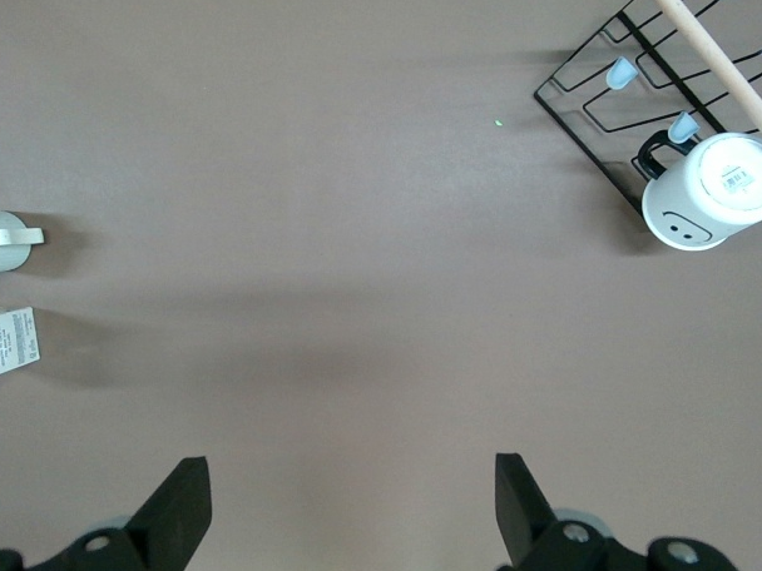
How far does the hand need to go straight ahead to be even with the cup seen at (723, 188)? approximately 26.9 cm
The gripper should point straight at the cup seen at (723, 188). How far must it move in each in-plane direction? right 30.9 cm, up 11.6 cm
